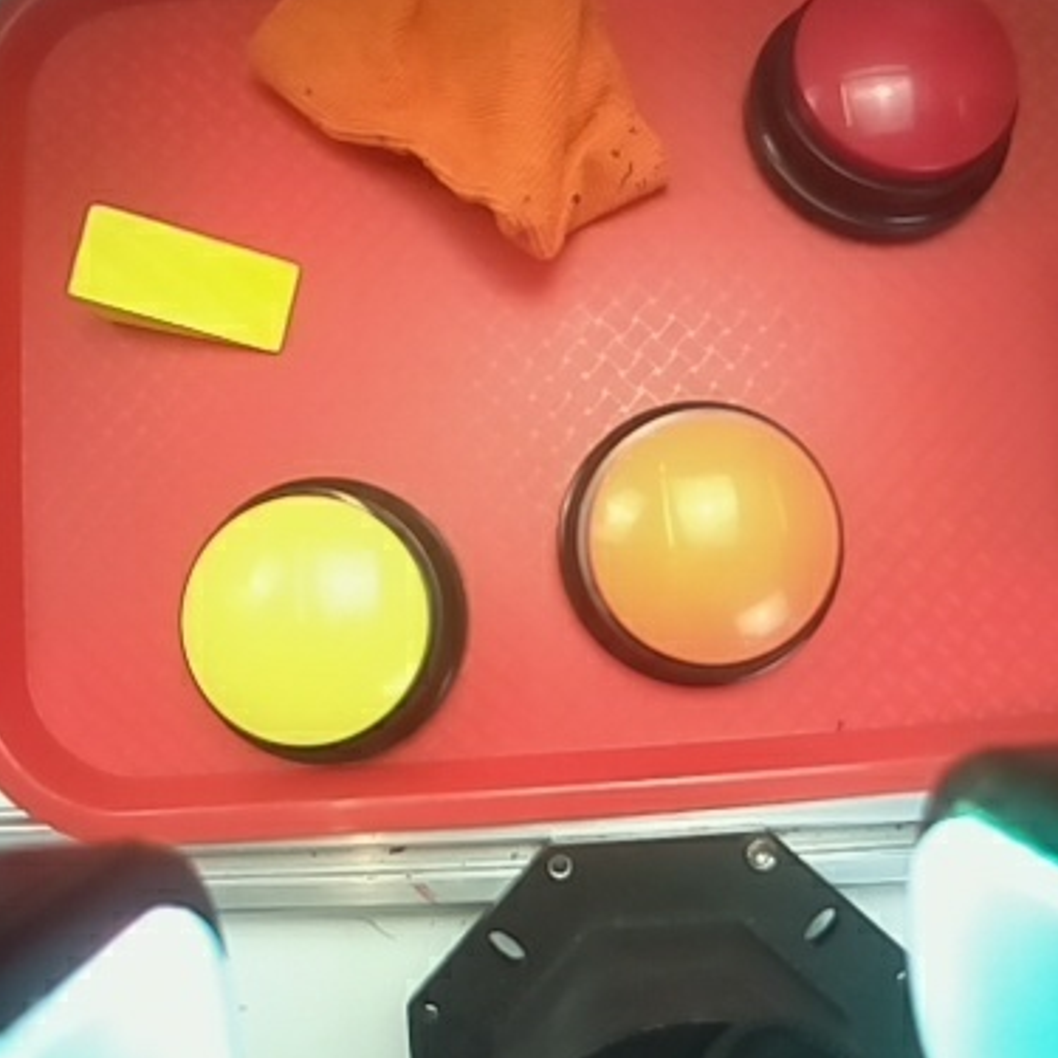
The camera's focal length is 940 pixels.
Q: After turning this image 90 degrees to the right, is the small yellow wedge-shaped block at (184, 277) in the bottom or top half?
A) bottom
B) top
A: B
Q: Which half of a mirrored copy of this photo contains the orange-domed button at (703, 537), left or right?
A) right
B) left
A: B
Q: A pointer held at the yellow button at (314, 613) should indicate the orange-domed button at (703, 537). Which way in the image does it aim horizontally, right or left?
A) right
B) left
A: A
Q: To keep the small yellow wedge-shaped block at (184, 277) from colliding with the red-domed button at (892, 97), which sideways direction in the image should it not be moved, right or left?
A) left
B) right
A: B
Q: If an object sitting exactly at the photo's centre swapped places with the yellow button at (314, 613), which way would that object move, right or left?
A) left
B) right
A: A
